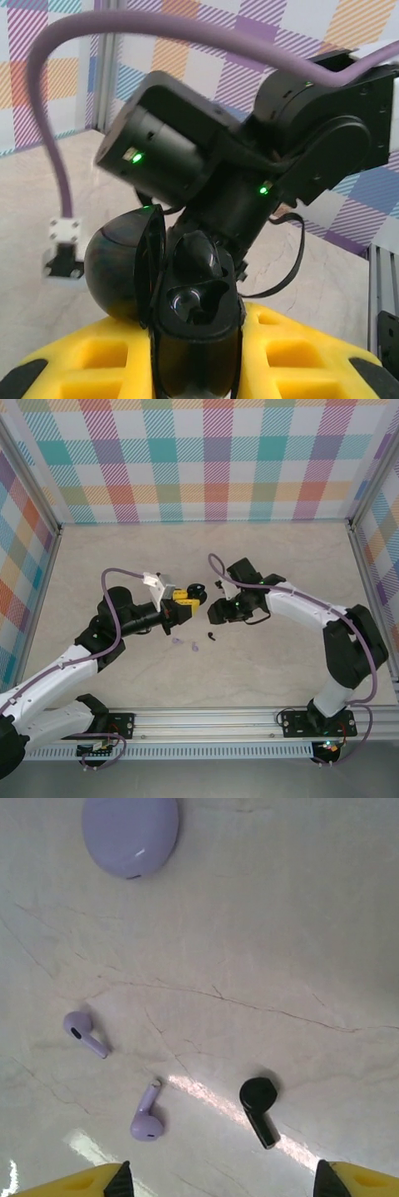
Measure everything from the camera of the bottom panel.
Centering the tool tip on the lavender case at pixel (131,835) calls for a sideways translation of 40 mm to the left.
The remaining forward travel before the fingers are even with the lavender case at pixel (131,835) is 122 mm.
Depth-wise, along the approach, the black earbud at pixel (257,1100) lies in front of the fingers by 71 mm.
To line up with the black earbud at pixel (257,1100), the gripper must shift right.
